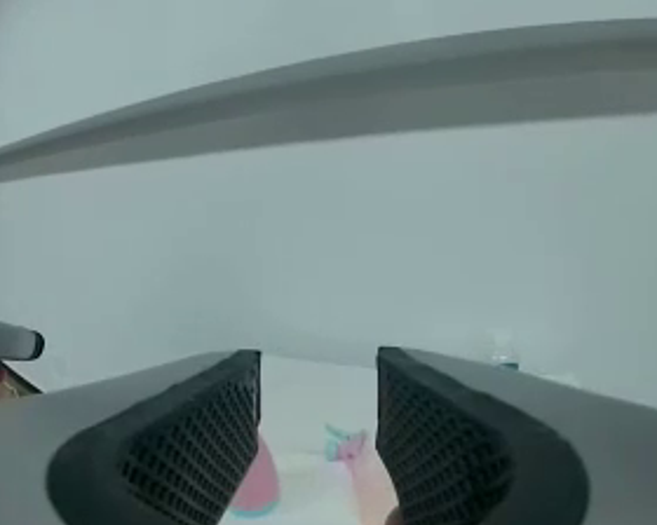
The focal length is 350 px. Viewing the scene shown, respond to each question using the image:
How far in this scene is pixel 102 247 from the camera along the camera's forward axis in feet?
4.257

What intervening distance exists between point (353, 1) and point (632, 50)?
2.025 feet

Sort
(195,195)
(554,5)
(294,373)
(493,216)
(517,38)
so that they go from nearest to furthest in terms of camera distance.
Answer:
(554,5), (517,38), (493,216), (294,373), (195,195)

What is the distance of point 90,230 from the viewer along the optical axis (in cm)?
131.8

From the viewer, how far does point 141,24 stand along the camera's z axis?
0.827 meters

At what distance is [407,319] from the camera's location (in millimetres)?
871

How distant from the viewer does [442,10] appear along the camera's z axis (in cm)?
54.9

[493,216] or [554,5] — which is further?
[493,216]

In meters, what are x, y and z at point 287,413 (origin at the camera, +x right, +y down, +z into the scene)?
(-0.080, 0.310, 0.727)

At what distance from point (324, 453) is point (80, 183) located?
1394 mm

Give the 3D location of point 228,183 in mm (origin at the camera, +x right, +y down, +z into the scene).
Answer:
(-288, -220, 984)

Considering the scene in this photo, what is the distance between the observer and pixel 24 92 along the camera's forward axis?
1.182m

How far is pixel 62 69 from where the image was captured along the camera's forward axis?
1.026m

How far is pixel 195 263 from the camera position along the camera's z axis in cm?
109.6

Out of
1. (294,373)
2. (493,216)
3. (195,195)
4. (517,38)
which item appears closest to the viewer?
(517,38)

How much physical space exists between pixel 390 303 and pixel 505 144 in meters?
0.452

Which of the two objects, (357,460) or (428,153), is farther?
(428,153)

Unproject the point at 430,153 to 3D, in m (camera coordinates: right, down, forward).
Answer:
(0.232, -0.238, 0.759)

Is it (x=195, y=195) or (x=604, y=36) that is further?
(x=195, y=195)

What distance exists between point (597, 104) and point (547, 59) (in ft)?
0.465

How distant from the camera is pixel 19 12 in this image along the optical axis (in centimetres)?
114.3

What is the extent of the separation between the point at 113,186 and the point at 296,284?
0.829m

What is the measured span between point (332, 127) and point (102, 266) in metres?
1.113
